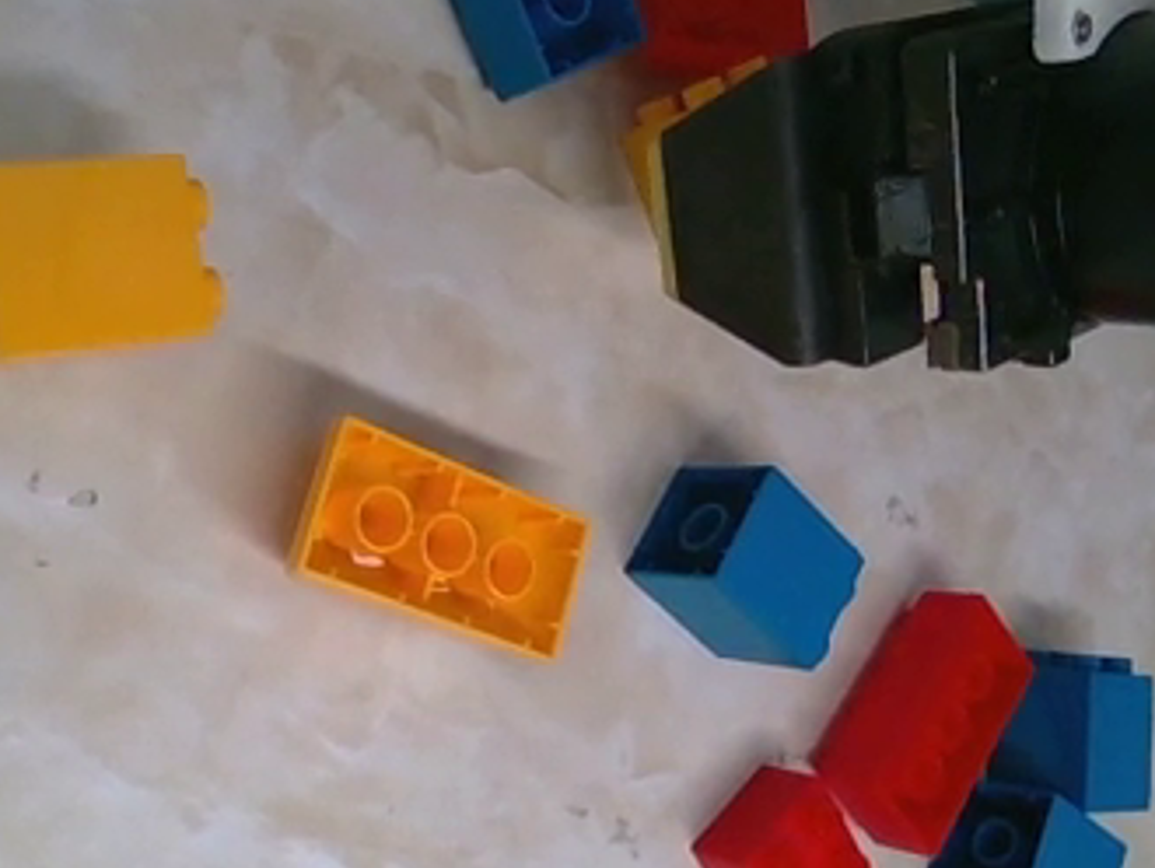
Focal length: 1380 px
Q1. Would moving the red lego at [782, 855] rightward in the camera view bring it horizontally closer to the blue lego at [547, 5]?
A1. no

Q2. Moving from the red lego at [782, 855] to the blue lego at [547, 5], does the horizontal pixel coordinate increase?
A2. no

